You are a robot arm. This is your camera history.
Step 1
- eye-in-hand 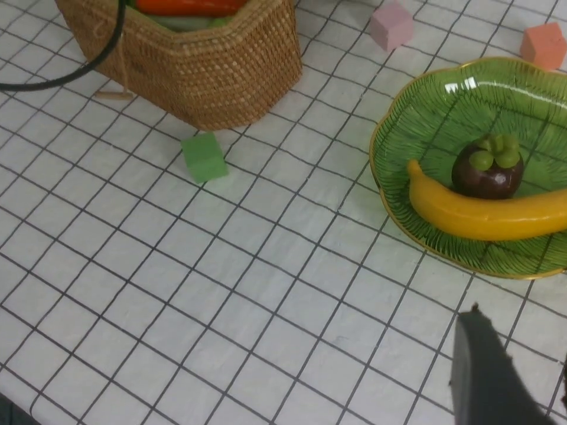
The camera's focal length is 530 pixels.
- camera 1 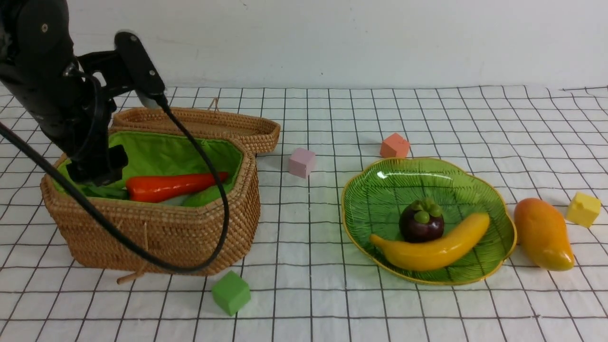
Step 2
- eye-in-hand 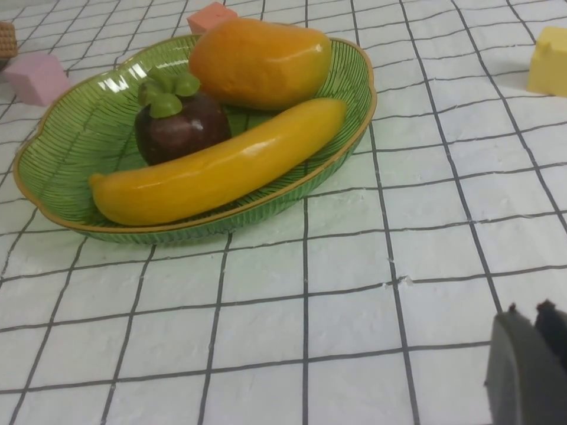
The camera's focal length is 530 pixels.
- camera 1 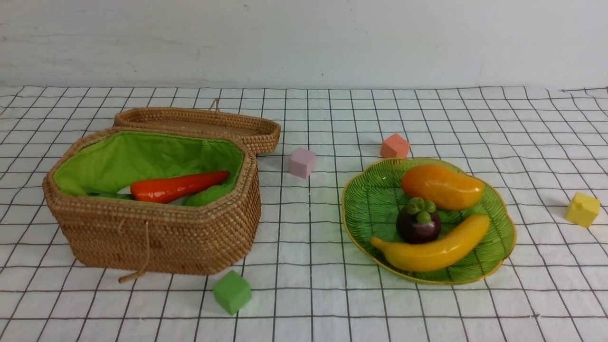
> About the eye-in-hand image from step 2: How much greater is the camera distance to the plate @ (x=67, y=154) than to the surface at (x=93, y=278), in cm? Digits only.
8.4
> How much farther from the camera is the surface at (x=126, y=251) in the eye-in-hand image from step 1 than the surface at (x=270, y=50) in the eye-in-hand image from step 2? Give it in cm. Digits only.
16.9
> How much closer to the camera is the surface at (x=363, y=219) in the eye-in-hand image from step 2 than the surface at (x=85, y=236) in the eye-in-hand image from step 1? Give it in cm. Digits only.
24.7
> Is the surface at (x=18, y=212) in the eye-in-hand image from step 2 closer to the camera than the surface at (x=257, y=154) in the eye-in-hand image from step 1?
Yes.
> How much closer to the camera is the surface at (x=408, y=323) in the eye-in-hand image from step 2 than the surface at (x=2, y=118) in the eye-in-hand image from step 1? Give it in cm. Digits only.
40.7
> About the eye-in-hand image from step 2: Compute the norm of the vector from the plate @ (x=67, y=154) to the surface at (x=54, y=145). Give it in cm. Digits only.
1.0
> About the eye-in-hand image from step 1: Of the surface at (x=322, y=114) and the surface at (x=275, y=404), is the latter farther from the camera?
No.
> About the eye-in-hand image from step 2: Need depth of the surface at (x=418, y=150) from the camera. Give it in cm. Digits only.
35.6
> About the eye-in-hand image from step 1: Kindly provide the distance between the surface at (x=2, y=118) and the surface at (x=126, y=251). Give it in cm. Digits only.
25.9
